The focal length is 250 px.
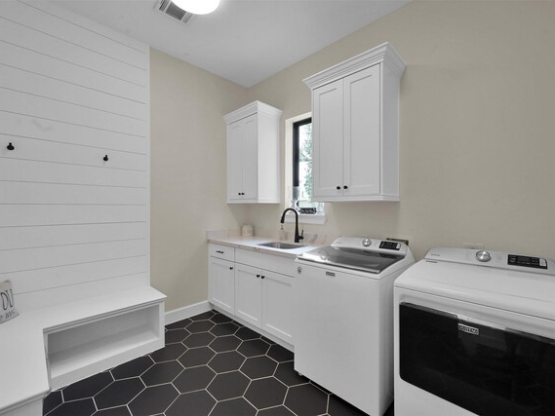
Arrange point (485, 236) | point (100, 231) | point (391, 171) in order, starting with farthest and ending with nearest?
point (100, 231) > point (391, 171) > point (485, 236)

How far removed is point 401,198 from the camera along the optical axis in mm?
2045

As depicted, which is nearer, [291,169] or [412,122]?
[412,122]

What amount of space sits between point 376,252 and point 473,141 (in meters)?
1.02

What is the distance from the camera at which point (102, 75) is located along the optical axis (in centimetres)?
239

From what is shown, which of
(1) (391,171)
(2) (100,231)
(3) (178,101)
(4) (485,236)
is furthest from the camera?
(3) (178,101)

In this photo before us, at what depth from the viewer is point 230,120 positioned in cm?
323

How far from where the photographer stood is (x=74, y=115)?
7.35ft

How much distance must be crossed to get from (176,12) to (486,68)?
2460 mm

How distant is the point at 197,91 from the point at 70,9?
3.99 ft

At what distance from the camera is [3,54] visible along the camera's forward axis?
1949mm

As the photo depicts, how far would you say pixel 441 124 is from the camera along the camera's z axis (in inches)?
72.8

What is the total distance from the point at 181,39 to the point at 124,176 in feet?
4.88

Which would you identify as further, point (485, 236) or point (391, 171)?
point (391, 171)

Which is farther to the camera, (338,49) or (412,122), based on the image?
(338,49)

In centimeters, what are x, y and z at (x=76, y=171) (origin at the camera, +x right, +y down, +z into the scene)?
(-173, -31, 225)

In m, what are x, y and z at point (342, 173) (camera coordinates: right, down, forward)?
(0.54, -0.28, 2.07)

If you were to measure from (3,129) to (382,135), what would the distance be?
281 centimetres

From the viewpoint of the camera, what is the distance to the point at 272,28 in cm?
237

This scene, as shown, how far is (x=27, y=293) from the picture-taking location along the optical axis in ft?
6.64

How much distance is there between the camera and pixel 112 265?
2436 millimetres

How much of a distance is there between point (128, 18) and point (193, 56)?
675 millimetres

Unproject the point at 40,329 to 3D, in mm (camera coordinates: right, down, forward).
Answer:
(-1557, 803, 1714)
